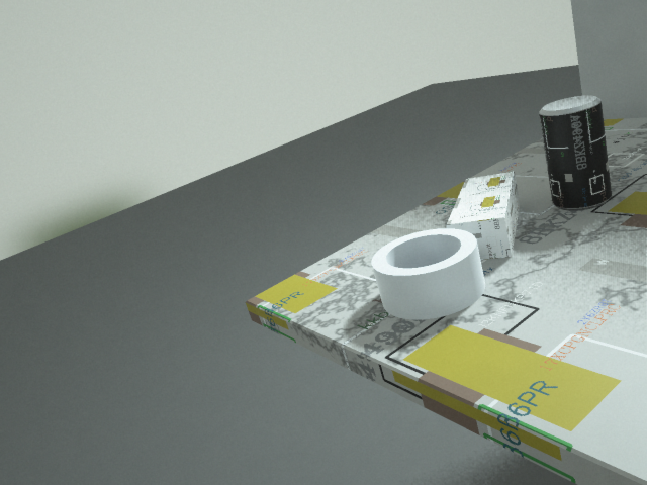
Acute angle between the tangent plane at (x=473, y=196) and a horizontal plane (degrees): 0
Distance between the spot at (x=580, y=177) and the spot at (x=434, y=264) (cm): 24.4
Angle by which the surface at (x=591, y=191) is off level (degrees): 90
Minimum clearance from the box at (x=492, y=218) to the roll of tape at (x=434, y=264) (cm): 1.5
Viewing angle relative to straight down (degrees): 70
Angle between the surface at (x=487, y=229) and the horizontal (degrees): 90
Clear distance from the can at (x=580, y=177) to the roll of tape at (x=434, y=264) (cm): 16.5
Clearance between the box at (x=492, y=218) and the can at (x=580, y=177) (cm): 4.0
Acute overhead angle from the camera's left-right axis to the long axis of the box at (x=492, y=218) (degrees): 69
